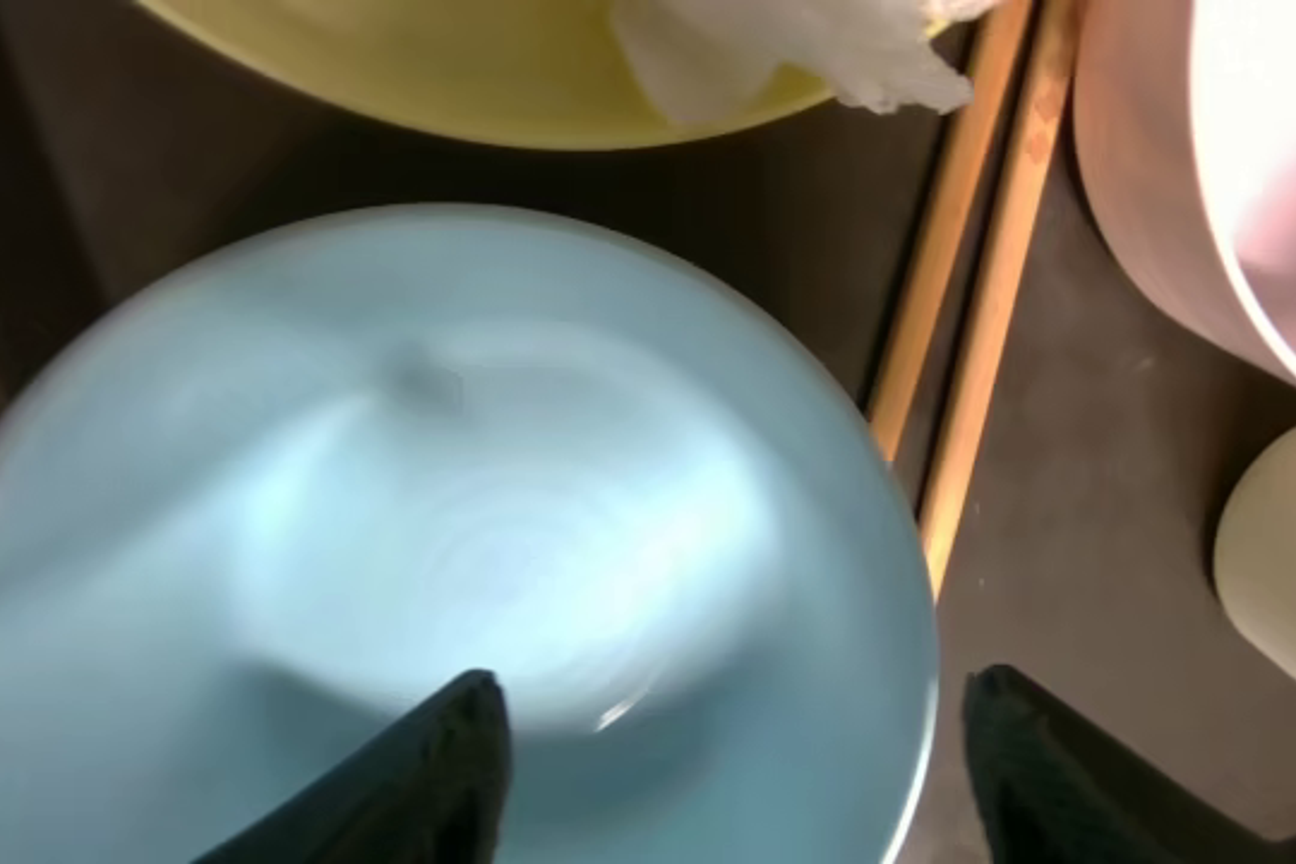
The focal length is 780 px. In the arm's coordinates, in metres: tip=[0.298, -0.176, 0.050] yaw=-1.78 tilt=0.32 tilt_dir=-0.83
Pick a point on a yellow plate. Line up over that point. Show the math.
Yellow plate: pixel (481, 70)
Spot straight below the gripper: (678, 576)
Gap right in the picture ~ -0.030 m
Gap up in the picture ~ 0.084 m
Picture right, in the arm's axes = (cos(yaw), sin(yaw)) = (cos(-1.78), sin(-1.78)) = (-0.208, -0.978)
Picture up, in the arm's axes = (-sin(yaw), cos(yaw)) = (0.978, -0.208)
Move = gap right * picture right + gap up * picture up = -0.030 * (-0.208, -0.978) + 0.084 * (0.978, -0.208) = (0.088, 0.012) m
New position = tip + move = (0.298, -0.176) + (0.088, 0.012) = (0.386, -0.164) m
Distance to move = sqrt(0.088**2 + 0.012**2) = 0.089 m
Already lined up (within 0.02 m)? 0.089 >= 0.02, so no
